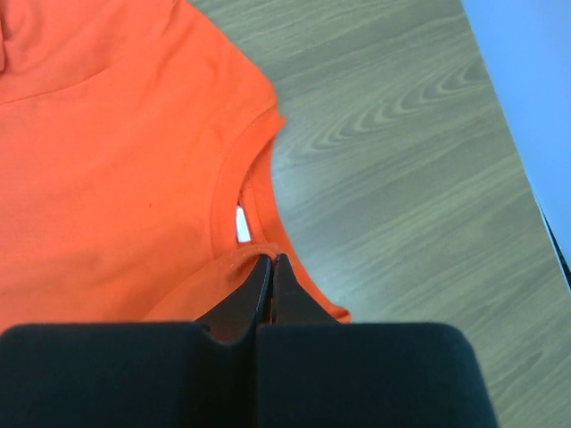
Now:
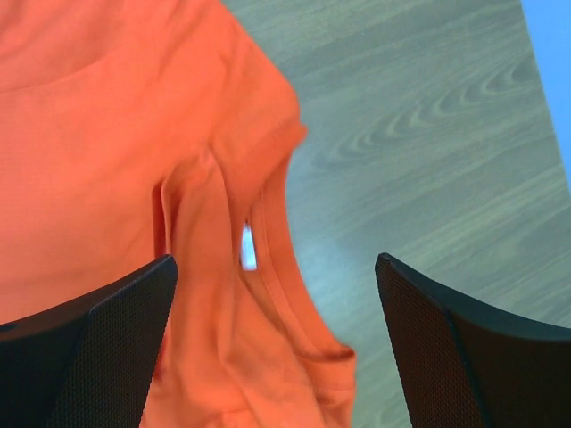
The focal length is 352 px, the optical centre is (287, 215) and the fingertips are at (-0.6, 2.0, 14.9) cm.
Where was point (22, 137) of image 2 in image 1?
[43, 134]
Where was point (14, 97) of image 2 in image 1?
[36, 102]
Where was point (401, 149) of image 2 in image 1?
[369, 141]
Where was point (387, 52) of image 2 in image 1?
[351, 59]
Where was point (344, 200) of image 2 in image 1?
[318, 188]
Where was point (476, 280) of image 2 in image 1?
[447, 259]
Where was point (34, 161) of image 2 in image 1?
[52, 154]
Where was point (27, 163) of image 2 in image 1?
[47, 156]
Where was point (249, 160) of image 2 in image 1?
[237, 144]
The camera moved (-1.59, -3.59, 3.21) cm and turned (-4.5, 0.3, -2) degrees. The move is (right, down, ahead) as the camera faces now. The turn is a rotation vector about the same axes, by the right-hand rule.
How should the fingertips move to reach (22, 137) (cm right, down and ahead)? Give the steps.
Match in image 1: (43, 134)
Lens distortion: small
With the camera's turn undone = (43, 134) rotated by (4.5, -0.3, 2) degrees = (38, 95)
Disparity in y = 95 - 137 = -42 px
Pixels from centre = 95 - 215 = -120 px
Depth = (focal length * move down - pixels from centre * move ahead) / disparity = (352 * (-3.59) - (-120) * 3.21) / (-42) = (-1263.68 - (-385.2)) / (-42) = -878.48 / (-42) = 20.9 cm
Right of the camera ≈ -16.0 cm
Down from the camera ≈ -4.7 cm
From the fingertips = (right, down, depth) - fingertips = (-16.0, -4.7, 20.9) - (-0.6, 2.0, 14.9) = (-15.4, -6.7, 6.0) cm
Between the fingers? no
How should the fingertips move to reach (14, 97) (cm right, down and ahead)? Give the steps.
Match in image 1: (36, 102)
Lens distortion: small
With the camera's turn undone = (36, 102) rotated by (4.5, -0.3, 2) degrees = (30, 61)
Disparity in y = 61 - 97 = -36 px
Pixels from centre = 61 - 215 = -154 px
Depth = (focal length * move down - pixels from centre * move ahead) / disparity = (352 * (-3.59) - (-154) * 3.21) / (-36) = (-1263.68 - (-494.34)) / (-36) = -769.34 / (-36) = 21.4 cm
Right of the camera ≈ -16.9 cm
Down from the camera ≈ -7.3 cm
From the fingertips = (right, down, depth) - fingertips = (-16.9, -7.3, 21.4) - (-0.6, 2.0, 14.9) = (-16.3, -9.3, 6.5) cm
Between the fingers? no
